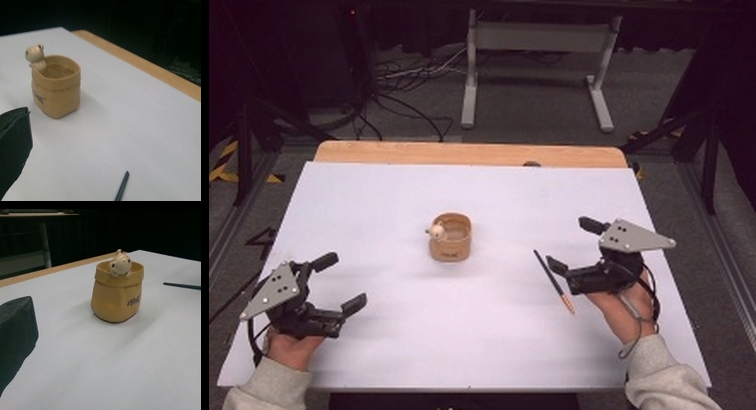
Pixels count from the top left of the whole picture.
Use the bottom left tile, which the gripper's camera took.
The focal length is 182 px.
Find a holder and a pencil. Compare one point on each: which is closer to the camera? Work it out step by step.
Holder: at (115, 291), depth ≈ 25.3 cm
Pencil: at (198, 287), depth ≈ 40.8 cm
Comparison: 25.3 < 40.8
Closer to the camera: holder
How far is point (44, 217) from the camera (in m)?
1.160
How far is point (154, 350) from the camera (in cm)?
22.9
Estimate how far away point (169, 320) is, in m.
0.290
